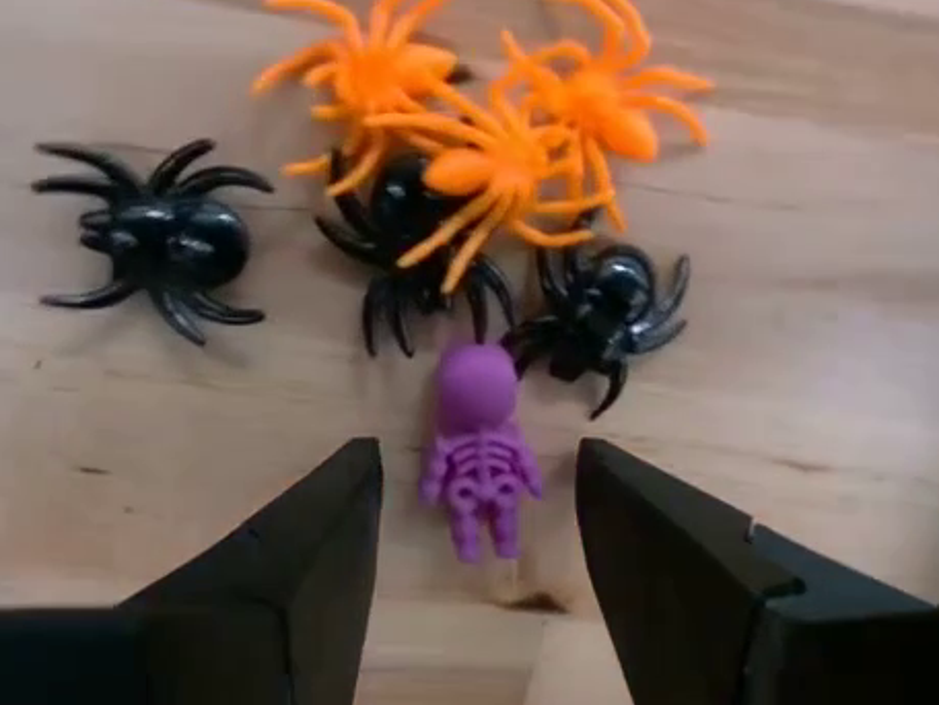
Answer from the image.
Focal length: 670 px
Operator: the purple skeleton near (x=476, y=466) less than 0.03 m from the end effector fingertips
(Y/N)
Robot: Y
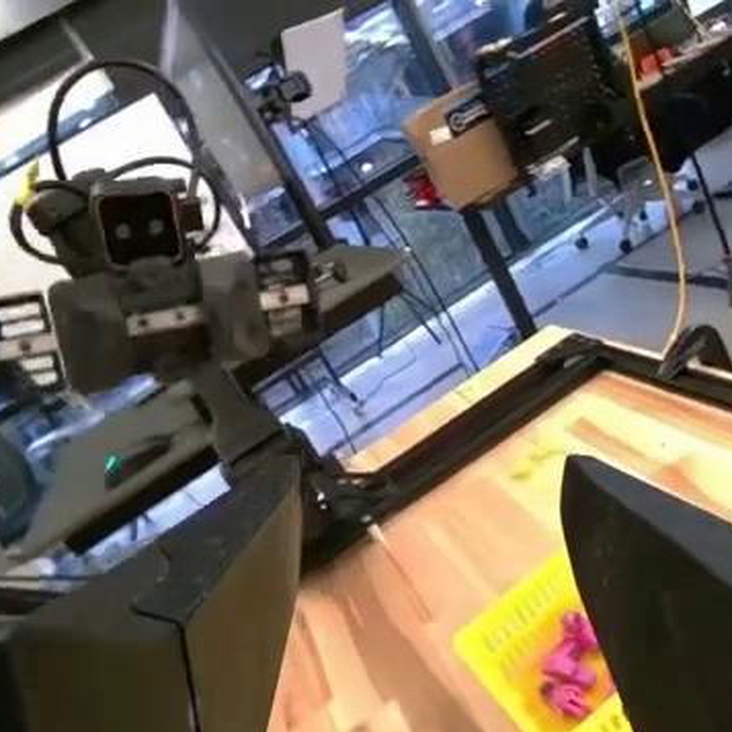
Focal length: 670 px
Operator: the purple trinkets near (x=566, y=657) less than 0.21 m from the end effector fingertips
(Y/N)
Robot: N
